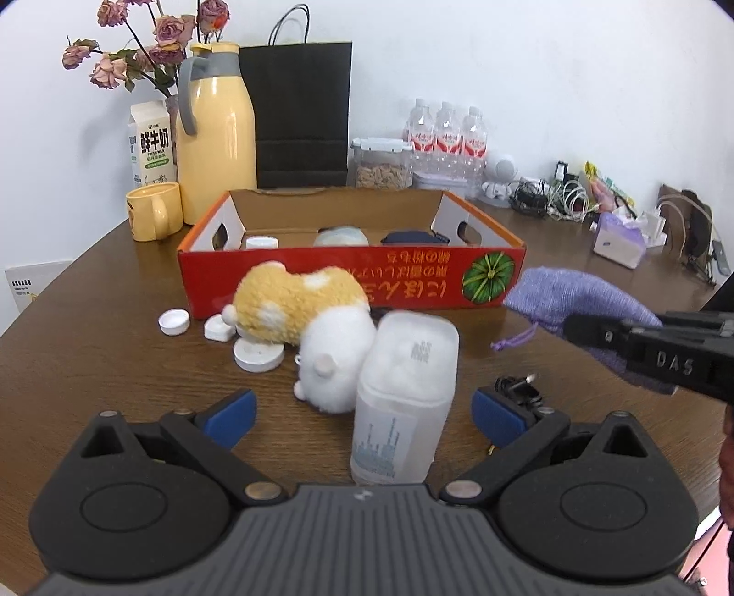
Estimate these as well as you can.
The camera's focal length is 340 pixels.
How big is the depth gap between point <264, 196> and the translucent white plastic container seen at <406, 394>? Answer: 12.8 inches.
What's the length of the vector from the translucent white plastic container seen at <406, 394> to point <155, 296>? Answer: Somewhere around 12.6 inches.
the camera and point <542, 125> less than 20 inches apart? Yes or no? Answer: No
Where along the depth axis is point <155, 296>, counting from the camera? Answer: It's about 13.0 inches away.
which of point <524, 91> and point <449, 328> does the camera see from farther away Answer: I think point <524, 91>.
